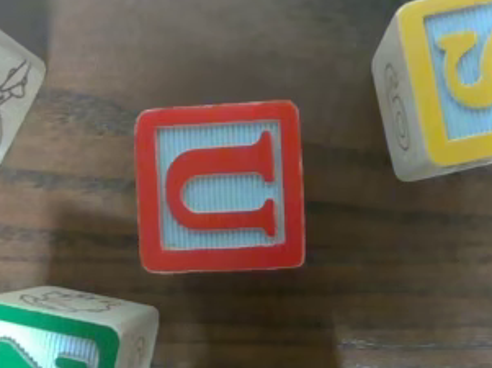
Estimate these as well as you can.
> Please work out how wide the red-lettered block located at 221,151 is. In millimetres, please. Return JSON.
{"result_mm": 30}
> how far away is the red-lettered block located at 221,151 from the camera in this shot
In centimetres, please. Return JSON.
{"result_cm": 9.6}
